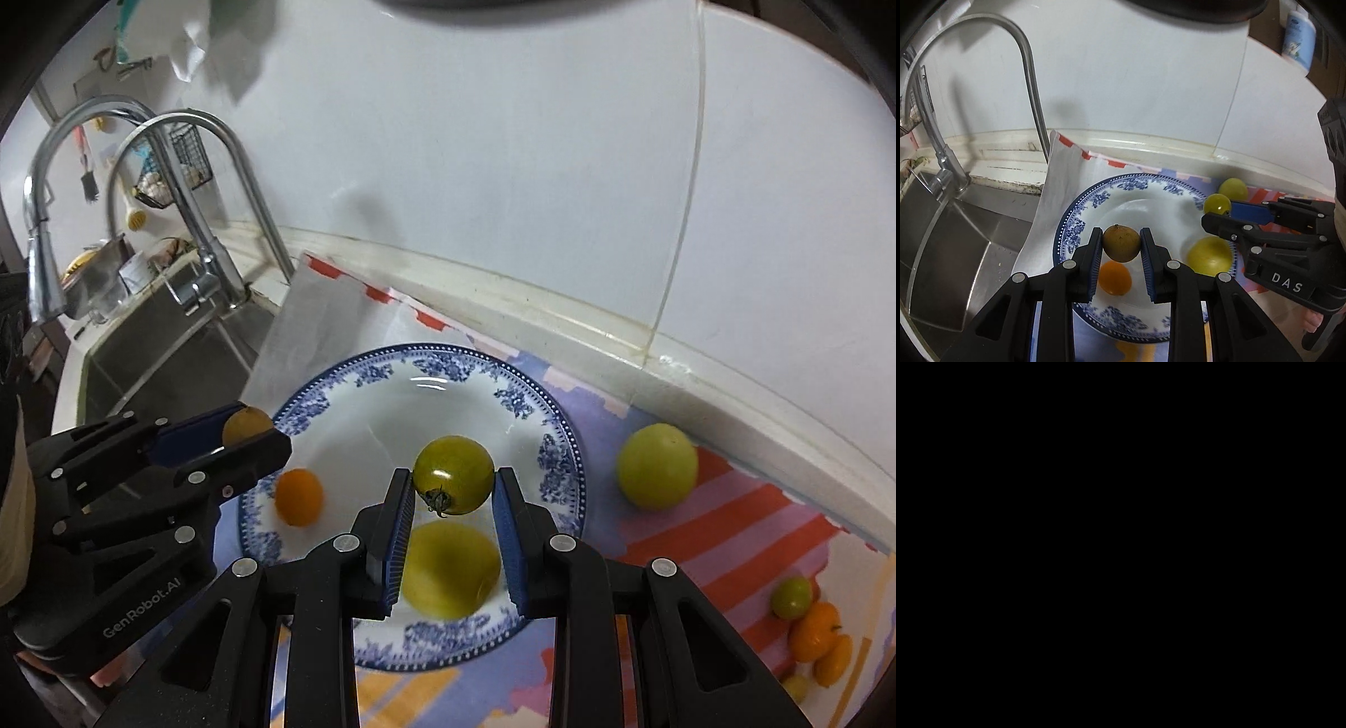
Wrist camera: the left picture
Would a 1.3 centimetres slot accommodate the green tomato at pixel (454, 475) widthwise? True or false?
false
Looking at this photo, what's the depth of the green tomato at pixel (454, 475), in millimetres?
roughly 107 millimetres
